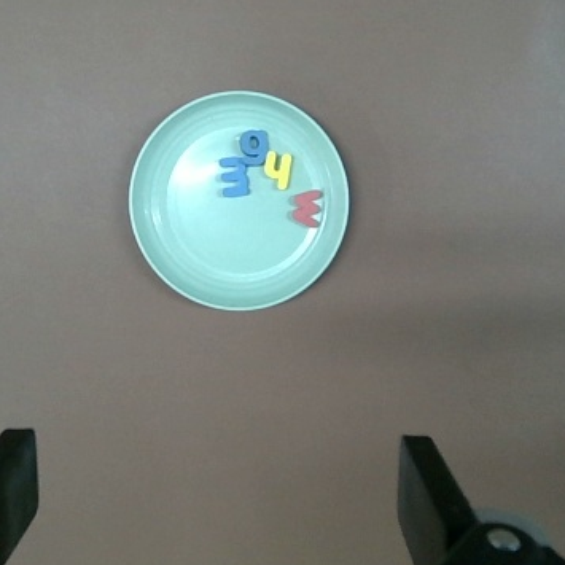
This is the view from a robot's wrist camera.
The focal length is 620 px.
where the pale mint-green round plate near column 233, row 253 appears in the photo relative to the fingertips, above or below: above
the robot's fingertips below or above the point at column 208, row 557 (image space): above
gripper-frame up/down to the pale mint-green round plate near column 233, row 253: 0.005 metres up
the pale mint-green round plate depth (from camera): 0.584 metres
